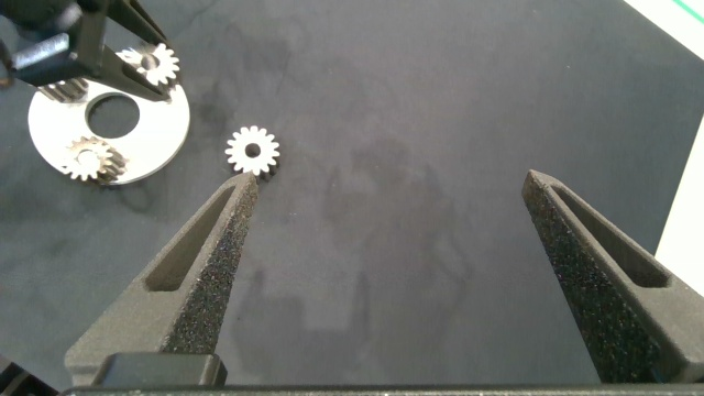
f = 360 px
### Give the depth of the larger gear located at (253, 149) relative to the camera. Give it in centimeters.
~36.1 cm

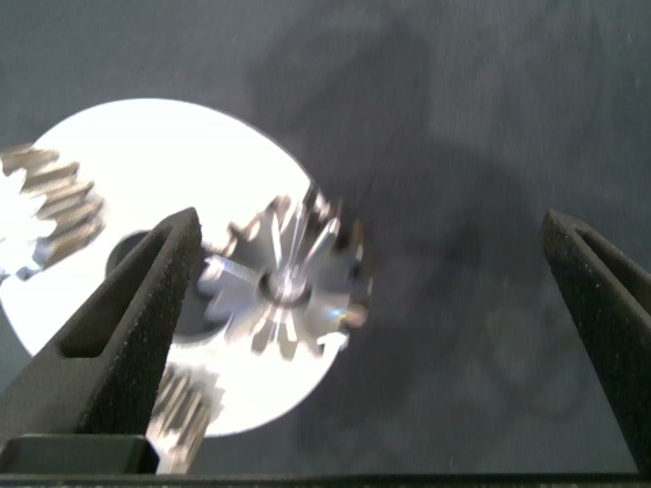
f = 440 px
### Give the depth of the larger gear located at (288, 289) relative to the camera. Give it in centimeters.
~12.5 cm

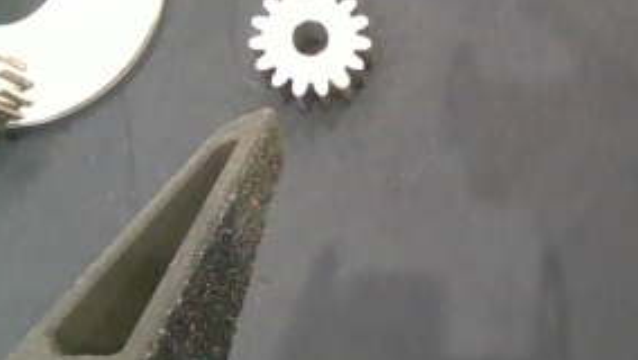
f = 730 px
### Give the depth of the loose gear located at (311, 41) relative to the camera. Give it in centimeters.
~33.5 cm

